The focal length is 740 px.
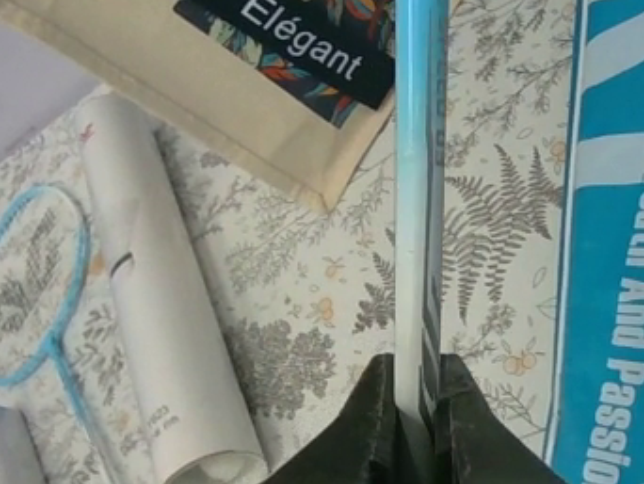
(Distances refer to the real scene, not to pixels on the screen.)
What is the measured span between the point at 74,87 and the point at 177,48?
0.478m

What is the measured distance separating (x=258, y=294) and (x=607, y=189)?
0.270 meters

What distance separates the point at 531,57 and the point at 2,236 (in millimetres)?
667

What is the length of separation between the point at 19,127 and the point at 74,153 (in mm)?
136

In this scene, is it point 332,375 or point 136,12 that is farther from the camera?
point 332,375

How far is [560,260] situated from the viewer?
364mm

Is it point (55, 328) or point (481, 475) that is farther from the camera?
point (55, 328)

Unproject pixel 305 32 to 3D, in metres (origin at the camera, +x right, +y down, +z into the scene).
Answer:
(-0.008, -0.125, 0.452)

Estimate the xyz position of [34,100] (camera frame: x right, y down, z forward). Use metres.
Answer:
(-0.321, -0.158, 0.889)

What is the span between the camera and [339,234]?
1.656ft

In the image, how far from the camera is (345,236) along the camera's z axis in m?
0.500

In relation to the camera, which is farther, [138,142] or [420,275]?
[138,142]

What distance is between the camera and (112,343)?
0.652m

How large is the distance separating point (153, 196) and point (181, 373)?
0.181 meters

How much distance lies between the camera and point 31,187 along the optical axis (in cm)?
88.1

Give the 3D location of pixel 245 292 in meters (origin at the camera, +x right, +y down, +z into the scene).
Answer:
(-0.054, 0.038, 0.551)

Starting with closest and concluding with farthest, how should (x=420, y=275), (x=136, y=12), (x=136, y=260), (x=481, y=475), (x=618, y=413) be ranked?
(x=481, y=475), (x=420, y=275), (x=618, y=413), (x=136, y=12), (x=136, y=260)

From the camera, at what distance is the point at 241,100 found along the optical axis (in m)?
0.467

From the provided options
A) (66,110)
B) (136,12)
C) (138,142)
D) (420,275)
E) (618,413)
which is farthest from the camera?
(66,110)

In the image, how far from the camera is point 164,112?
0.451m

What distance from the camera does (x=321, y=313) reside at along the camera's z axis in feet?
1.606

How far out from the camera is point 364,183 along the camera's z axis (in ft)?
1.656

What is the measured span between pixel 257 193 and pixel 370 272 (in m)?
0.149
